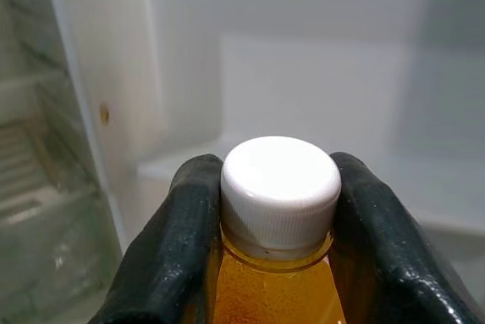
- In pixel coordinates with the origin at the top-left and y increasing downward, which has the smaller y value: the orange juice bottle at <278, 306> or the white cap at <279, 181>?
(A) the orange juice bottle (B) the white cap
- B
- In standard image coordinates, where y grows downward, which of the white cap at <279, 181> or the orange juice bottle at <278, 306> has the smaller y value?
(A) the orange juice bottle (B) the white cap
- B
